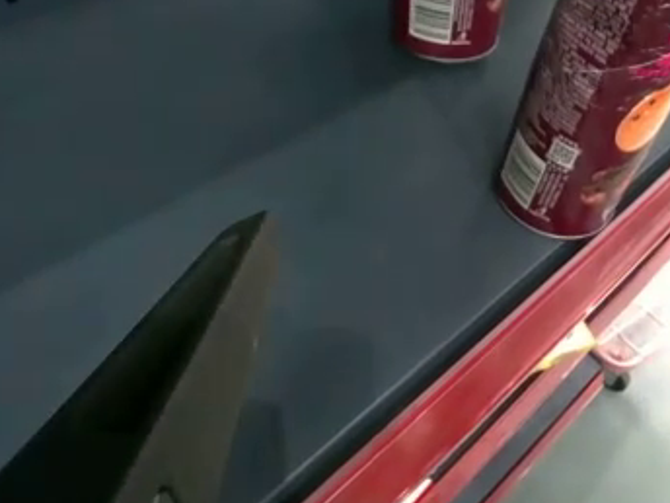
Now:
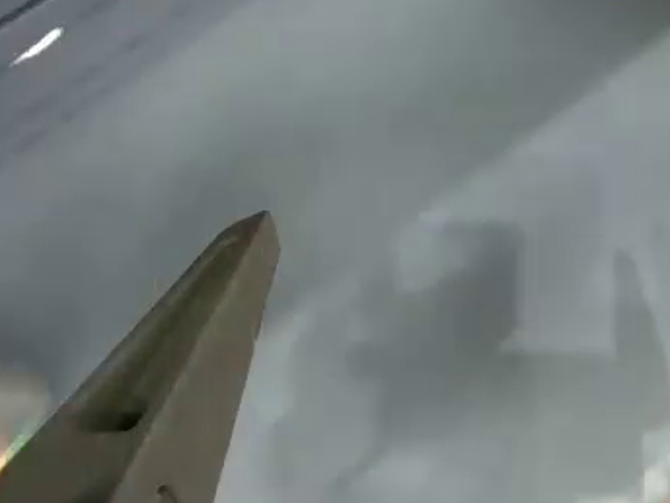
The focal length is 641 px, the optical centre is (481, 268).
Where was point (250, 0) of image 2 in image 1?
out of view
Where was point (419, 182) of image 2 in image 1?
[165, 178]
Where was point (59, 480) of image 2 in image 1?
on the gripper
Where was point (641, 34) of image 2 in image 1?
[365, 84]
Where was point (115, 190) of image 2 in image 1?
out of view
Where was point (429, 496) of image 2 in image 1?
hidden
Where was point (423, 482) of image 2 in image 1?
hidden
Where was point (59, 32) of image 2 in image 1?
out of view
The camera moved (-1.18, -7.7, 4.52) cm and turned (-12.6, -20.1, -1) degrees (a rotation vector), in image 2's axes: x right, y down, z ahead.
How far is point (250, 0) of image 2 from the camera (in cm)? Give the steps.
Match in image 1: out of view, so can't triangulate
Estimated depth ≈ 31.9 cm
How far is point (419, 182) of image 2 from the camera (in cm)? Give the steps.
Match in image 1: (165, 178)
Lens distortion: small
Corrected for the turn = (165, 178) rotated by (12.6, 20.1, 1) degrees = (406, 40)
Parallax in y = 40 - 182 = -142 px
Pixels from centre = 40 - 268 = -228 px
Depth = (focal length · move down - pixels from centre · move ahead) / parallax = (641 · (-7.7) - (-228) · 4.52) / (-142) = (-4935.7 - (-1030.56)) / (-142) = -3905.14 / (-142) = 27.5 cm
